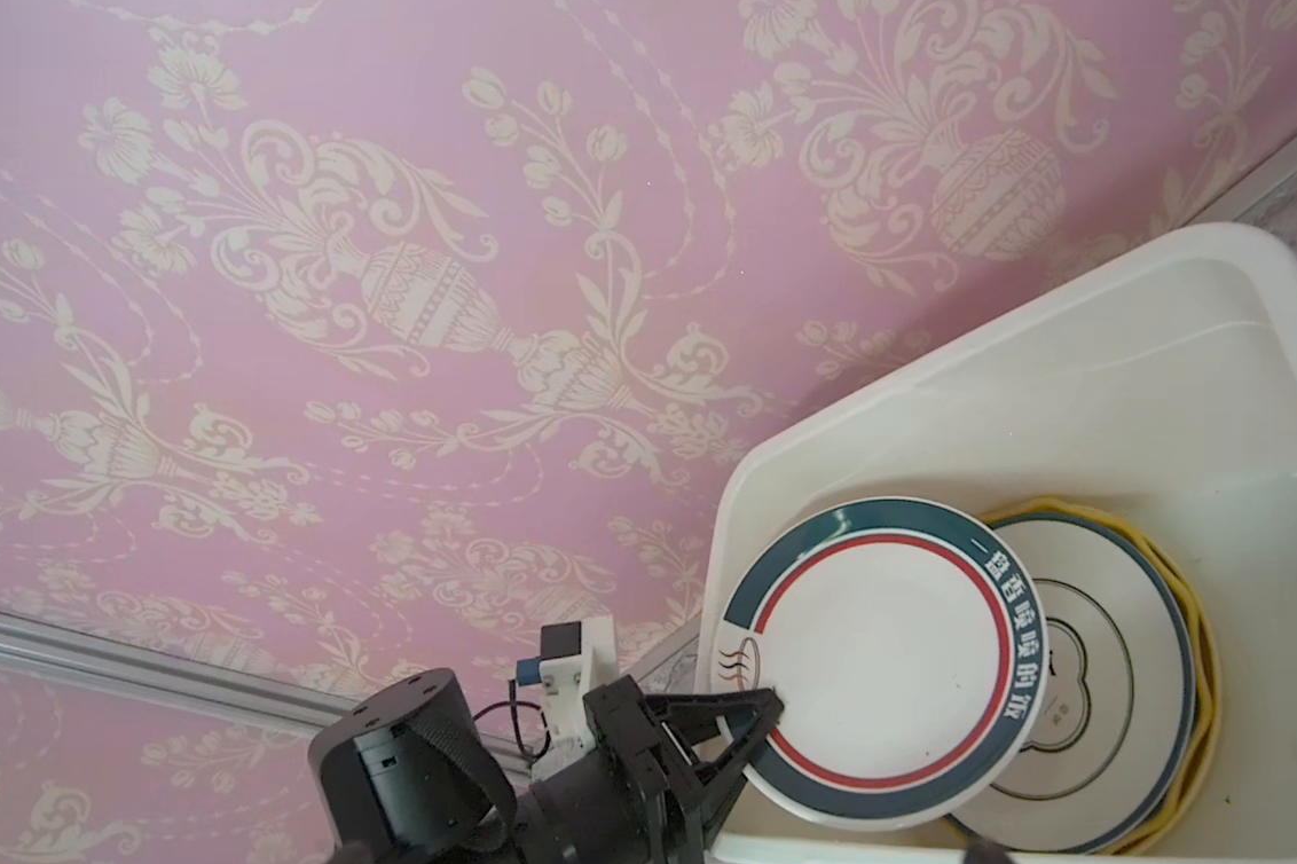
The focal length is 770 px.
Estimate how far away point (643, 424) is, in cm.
64.0
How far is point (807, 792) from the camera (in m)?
0.390
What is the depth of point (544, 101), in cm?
45.2
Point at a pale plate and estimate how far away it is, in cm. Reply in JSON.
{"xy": [879, 618], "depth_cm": 42.6}
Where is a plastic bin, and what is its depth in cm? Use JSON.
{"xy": [1154, 398], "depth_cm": 37.8}
